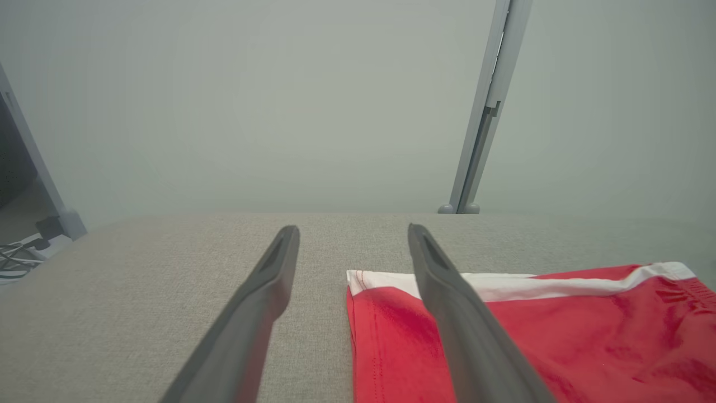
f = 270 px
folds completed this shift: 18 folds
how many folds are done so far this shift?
18 folds are done so far this shift.
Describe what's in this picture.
A wrist-camera view of two grey gripper fingers over a beige fabric-like surface, with a red and white piece of cloth at the lower right and a pale wall with metal posts behind.
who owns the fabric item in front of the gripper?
Can't tell from the photo.
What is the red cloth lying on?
It's lying on the beige textured surface.
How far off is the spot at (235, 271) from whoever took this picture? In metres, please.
about 0.290 m
